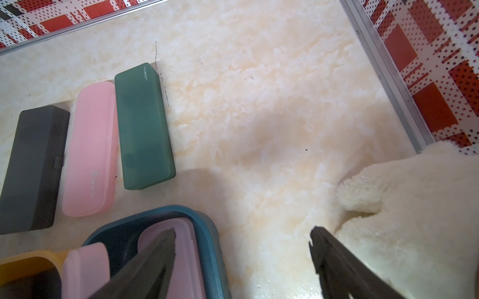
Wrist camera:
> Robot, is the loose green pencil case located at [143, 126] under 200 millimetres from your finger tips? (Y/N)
N
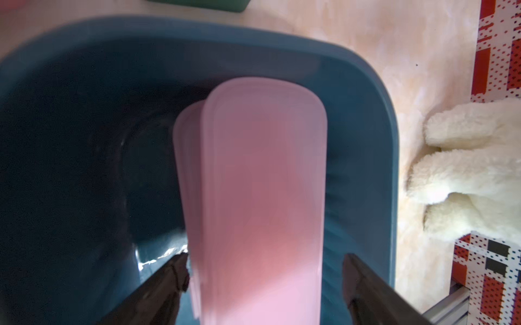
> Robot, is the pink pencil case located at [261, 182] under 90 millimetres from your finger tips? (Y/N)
Y
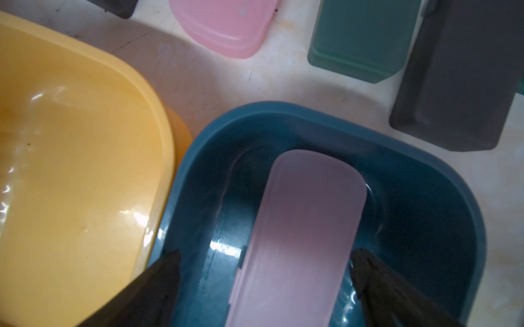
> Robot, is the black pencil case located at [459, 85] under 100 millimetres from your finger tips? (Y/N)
N
